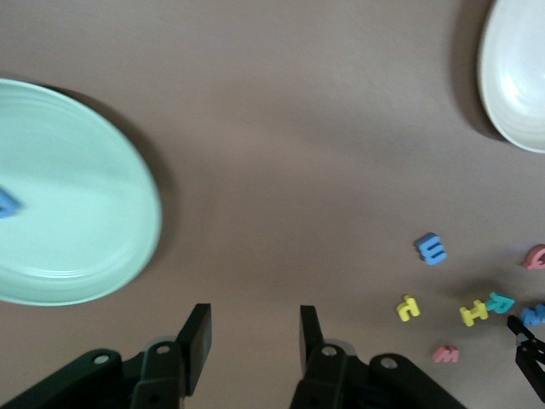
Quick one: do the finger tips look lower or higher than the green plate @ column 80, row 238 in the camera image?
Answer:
lower
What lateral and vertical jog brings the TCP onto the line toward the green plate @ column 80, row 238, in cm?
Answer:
17.2 left, 2.2 up
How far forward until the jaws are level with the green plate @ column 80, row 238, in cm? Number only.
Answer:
14.4
